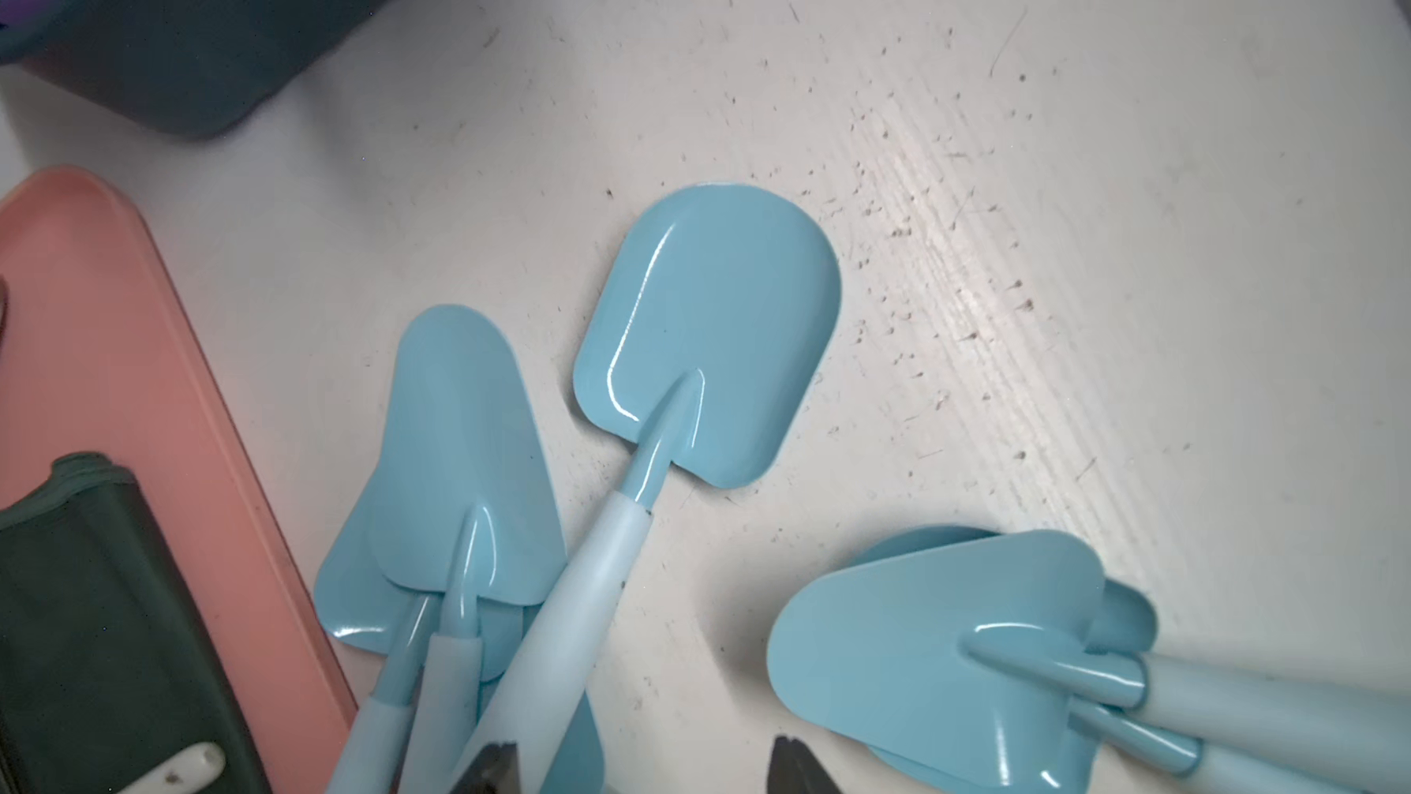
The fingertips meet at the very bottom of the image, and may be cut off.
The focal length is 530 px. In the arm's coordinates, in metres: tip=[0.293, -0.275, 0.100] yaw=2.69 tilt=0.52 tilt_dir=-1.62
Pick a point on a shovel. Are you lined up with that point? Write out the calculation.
Shovel: pixel (709, 333)
Spot straight below the gripper: (701, 621)
Error right in the image ~ 0.004 m
Error up in the image ~ 0.091 m
Image right, in the arm's axes = (cos(yaw), sin(yaw)) = (cos(2.69), sin(2.69)) = (-0.900, 0.436)
Image up, in the arm's axes = (-sin(yaw), cos(yaw)) = (-0.436, -0.900)
Move = error right * image right + error up * image up = 0.004 * (-0.900, 0.436) + 0.091 * (-0.436, -0.900) = (-0.043, -0.080) m
New position = tip + move = (0.293, -0.275) + (-0.043, -0.080) = (0.250, -0.355) m
Distance to move = sqrt((-0.043)**2 + (-0.080)**2) = 0.091 m
Lined up (within 0.02 m)? 0.091 >= 0.02, so no
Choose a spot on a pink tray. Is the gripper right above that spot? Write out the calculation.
Pink tray: pixel (103, 383)
Spot straight below the gripper: (701, 621)
Error right in the image ~ -0.245 m
Error up in the image ~ 0.082 m
Image right, in the arm's axes = (cos(yaw), sin(yaw)) = (cos(2.69), sin(2.69)) = (-0.900, 0.436)
Image up, in the arm's axes = (-sin(yaw), cos(yaw)) = (-0.436, -0.900)
Move = error right * image right + error up * image up = -0.245 * (-0.900, 0.436) + 0.082 * (-0.436, -0.900) = (0.185, -0.181) m
New position = tip + move = (0.293, -0.275) + (0.185, -0.181) = (0.478, -0.456) m
Distance to move = sqrt(0.185**2 + (-0.181)**2) = 0.259 m
Lined up (within 0.02 m)? 0.259 >= 0.02, so no
